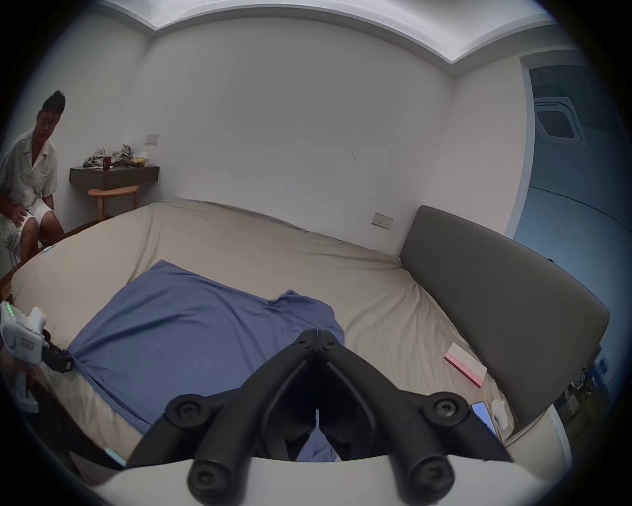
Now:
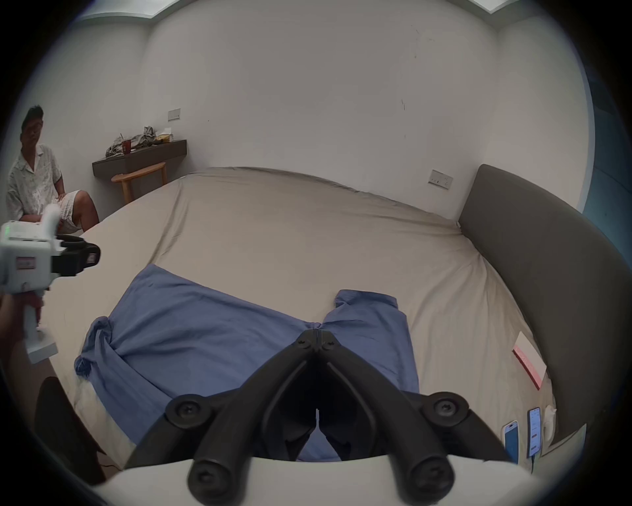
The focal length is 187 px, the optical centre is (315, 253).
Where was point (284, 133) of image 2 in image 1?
[247, 174]
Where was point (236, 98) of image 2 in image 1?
[210, 136]
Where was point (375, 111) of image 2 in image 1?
[327, 160]
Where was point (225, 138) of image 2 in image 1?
[194, 172]
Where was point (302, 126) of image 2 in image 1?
[263, 170]
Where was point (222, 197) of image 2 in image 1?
[189, 229]
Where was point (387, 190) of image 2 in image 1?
[334, 230]
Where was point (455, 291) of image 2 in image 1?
[384, 312]
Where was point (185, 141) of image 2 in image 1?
[158, 168]
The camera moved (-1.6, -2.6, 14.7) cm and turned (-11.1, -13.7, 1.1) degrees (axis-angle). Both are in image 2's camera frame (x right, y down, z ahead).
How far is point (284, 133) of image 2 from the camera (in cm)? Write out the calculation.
Same point in image 1: (247, 174)
Lens distortion: too large to triangulate
Depth by eye ≈ 108.1 cm
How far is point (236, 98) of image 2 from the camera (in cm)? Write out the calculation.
Same point in image 1: (210, 136)
Lens distortion: too large to triangulate
Depth by eye ≈ 95.7 cm
